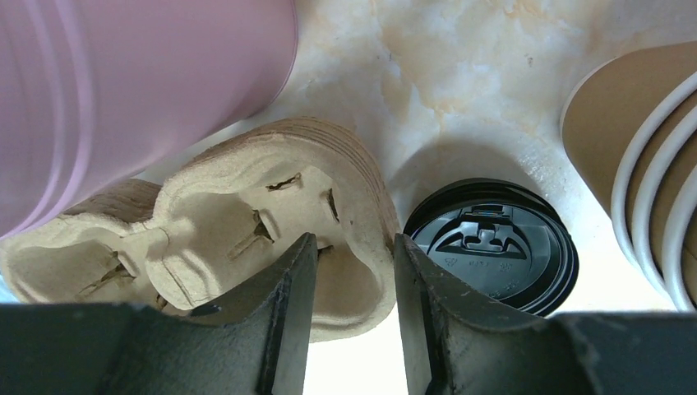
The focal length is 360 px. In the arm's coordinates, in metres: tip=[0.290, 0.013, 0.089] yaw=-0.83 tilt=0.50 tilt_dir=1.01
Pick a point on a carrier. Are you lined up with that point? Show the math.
Carrier: pixel (362, 218)
Spot straight below the gripper: (354, 243)
Gap right in the picture ~ 0.004 m
Gap up in the picture ~ 0.011 m
Picture right, in the arm's axes = (cos(yaw), sin(yaw)) = (cos(-0.83), sin(-0.83)) = (0.675, -0.738)
Picture up, in the arm's axes = (-sin(yaw), cos(yaw)) = (0.738, 0.675)
Move = gap right * picture right + gap up * picture up = 0.004 * (0.675, -0.738) + 0.011 * (0.738, 0.675) = (0.011, 0.004) m
Target = tip + move = (0.290, 0.013) + (0.011, 0.004) = (0.301, 0.017) m
Length of the move = sqrt(0.011**2 + 0.004**2) = 0.012 m
Lined up (within 0.02 m)? 0.012 < 0.02, so yes
